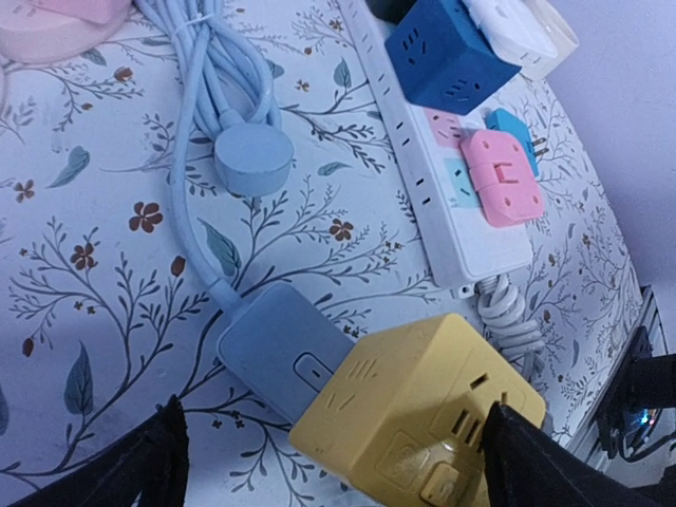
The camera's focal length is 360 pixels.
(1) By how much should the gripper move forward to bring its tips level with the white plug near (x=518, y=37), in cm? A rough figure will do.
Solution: 14 cm.
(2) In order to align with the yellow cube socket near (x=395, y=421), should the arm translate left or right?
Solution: Right.
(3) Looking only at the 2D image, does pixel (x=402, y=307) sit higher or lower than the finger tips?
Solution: Higher.
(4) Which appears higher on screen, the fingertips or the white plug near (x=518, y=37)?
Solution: The white plug near (x=518, y=37).
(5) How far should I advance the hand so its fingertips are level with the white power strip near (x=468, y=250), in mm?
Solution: 116 mm.
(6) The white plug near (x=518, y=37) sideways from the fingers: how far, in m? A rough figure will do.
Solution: Right by 0.10 m.
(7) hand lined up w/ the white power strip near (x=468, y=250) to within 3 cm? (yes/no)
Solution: No.
